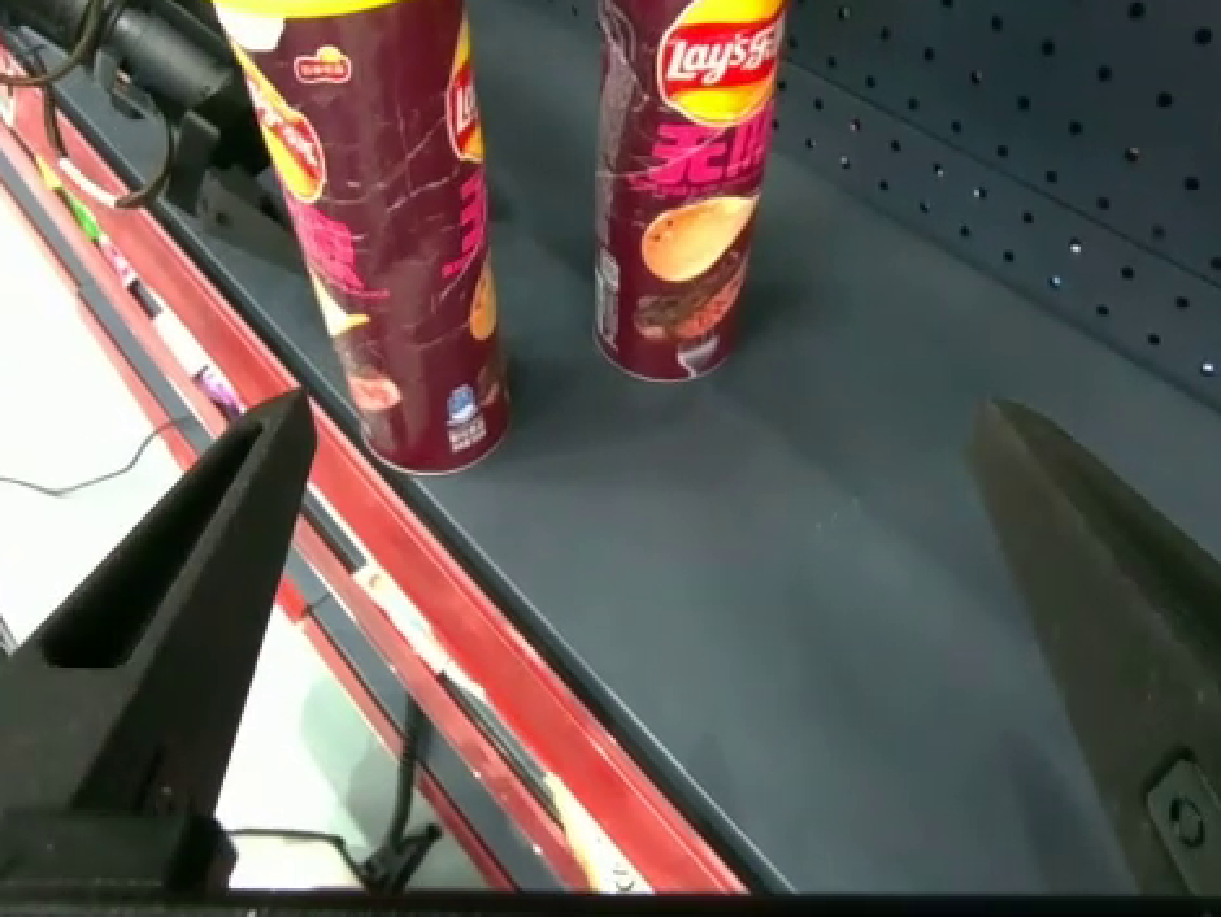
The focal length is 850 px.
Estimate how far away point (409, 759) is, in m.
1.066
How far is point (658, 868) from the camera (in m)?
0.279
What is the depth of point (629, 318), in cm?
35.3
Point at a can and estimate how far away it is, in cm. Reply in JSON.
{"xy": [692, 32], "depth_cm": 24.8}
